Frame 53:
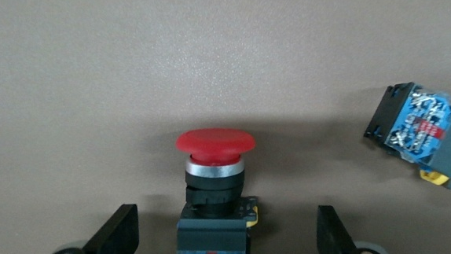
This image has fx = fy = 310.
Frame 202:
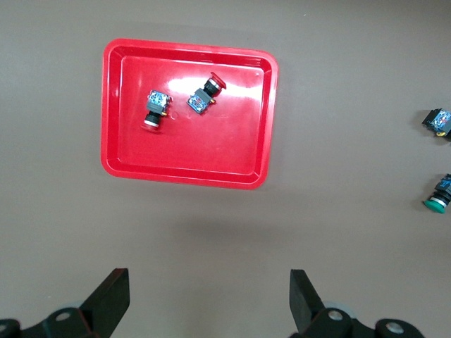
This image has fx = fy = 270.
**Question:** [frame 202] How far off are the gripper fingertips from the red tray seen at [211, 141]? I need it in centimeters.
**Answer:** 41.4 cm.

